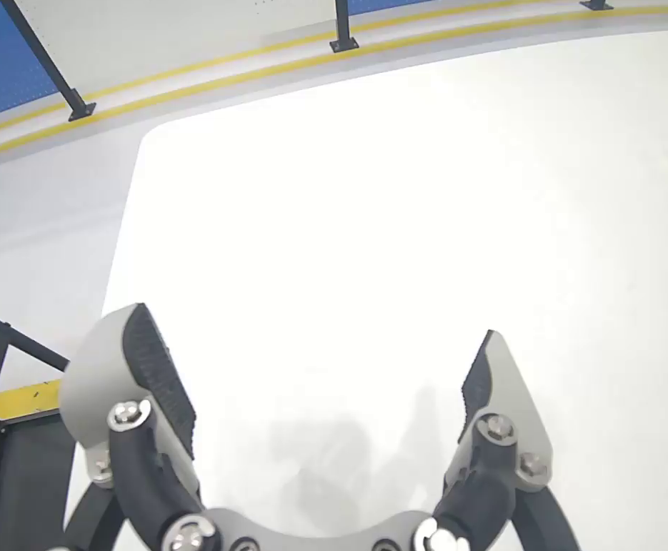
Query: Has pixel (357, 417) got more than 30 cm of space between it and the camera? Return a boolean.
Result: false
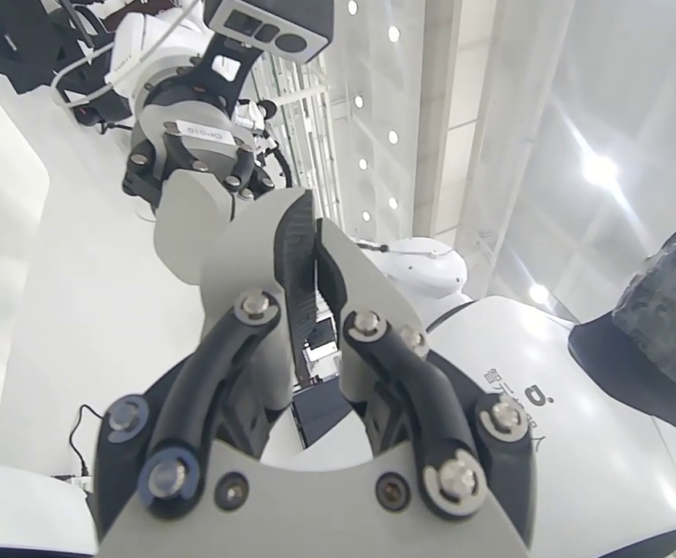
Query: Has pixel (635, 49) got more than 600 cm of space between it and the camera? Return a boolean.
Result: false
